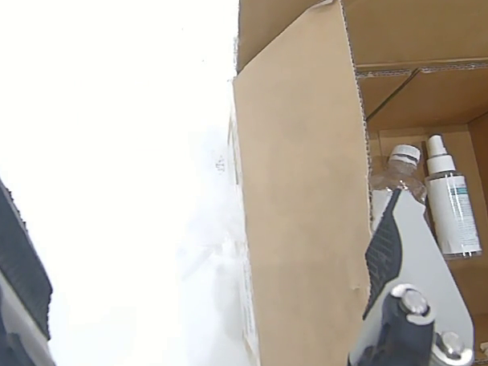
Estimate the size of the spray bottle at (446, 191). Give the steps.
Actual size ≈ 13.6 cm
Edge pixels: (433, 136), (462, 257)
Size in pixels = √((462 - 433)² + (257 - 136)²) = 124 px
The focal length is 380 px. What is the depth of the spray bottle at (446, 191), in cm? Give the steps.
Distance from the camera = focal length · actual size / size in pixels = 380 · 13.6 / 124 = 41.7 cm
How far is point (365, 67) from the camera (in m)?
0.315
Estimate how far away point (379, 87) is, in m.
0.344
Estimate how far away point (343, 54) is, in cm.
20.1
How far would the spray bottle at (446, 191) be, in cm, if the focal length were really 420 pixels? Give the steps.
Distance from the camera = focal length · actual size / size in pixels = 420 · 13.6 / 124 = 46.1 cm
